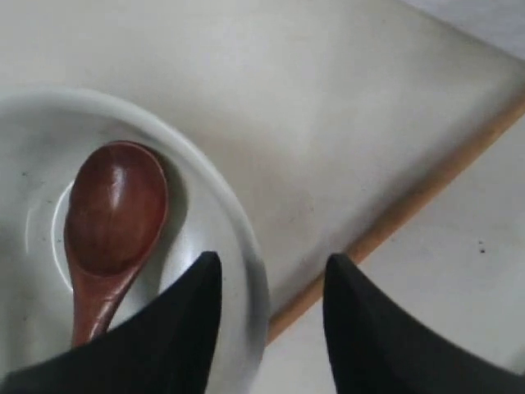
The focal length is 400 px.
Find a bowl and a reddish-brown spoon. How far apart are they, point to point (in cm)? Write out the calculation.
Bowl: pixel (52, 126), depth ≈ 17.3 cm
Reddish-brown spoon: pixel (116, 217), depth ≈ 15.3 cm
Gap in the image plane ≈ 5.0 cm
Depth gap = 17.3 - 15.3 = 2.0 cm
Straight-line distance = sqrt(gap in the image plane^2 + depth gap^2) = sqrt(5.0^2 + 2.0^2) = 5.4 cm
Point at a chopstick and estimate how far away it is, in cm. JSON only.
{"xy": [399, 213], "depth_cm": 16.2}
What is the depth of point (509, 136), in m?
0.152
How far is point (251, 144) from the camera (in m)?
0.166
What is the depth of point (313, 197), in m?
0.165
